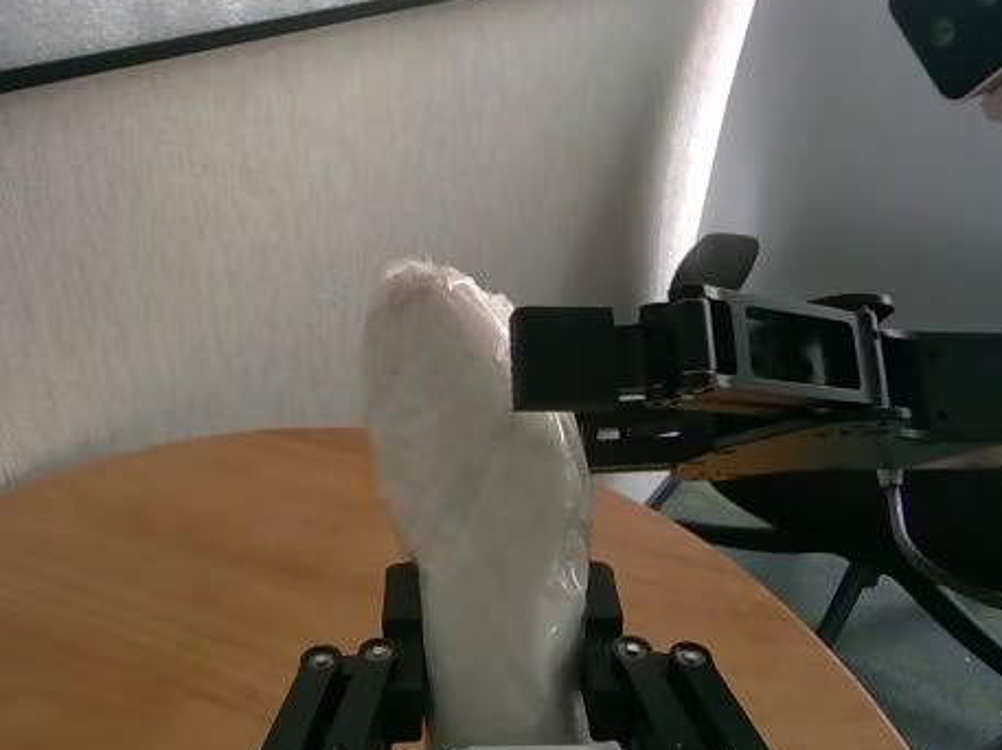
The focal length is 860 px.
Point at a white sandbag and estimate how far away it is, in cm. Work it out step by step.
Position in the image: (487, 487)
Edge pixels: (394, 520), (588, 481)
Apparent span = √((588 - 394)² + (520 - 481)²) = 198 px
Physical span ≈ 3.9 cm
Depth = focal length · physical span / apparent span = 860 · 3.9 / 198 = 16.9 cm
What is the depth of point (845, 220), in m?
1.16
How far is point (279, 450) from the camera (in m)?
0.57
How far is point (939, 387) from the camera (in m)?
0.18
